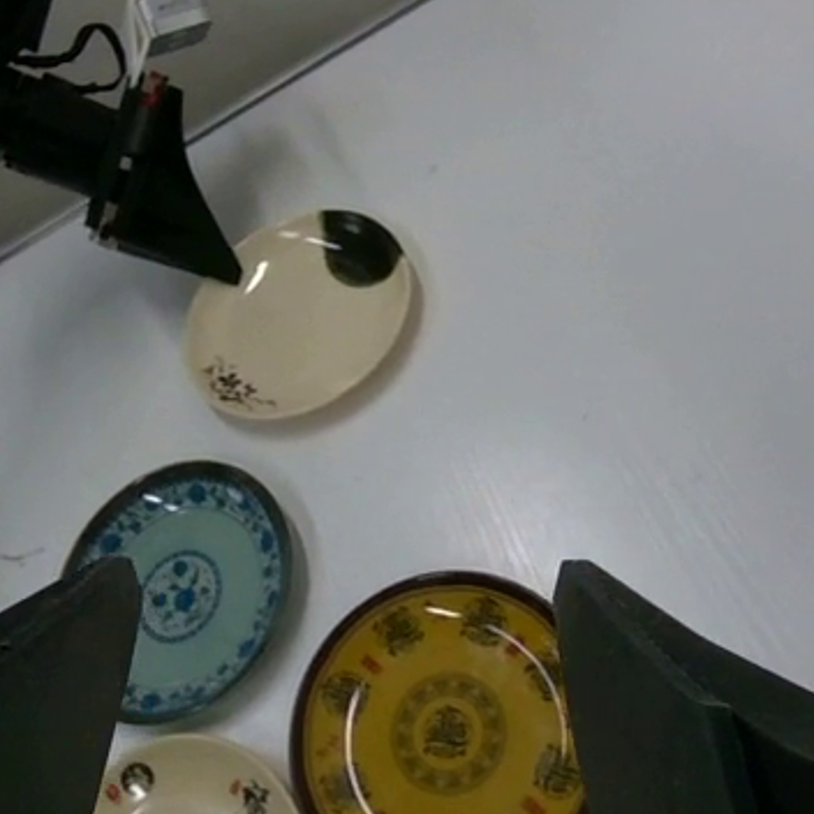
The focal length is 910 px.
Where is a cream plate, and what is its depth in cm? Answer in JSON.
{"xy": [278, 343], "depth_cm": 56.2}
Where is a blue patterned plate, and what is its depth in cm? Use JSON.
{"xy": [202, 528], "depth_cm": 51.9}
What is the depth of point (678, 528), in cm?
42.4
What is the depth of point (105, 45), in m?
0.671
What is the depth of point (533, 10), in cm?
62.0
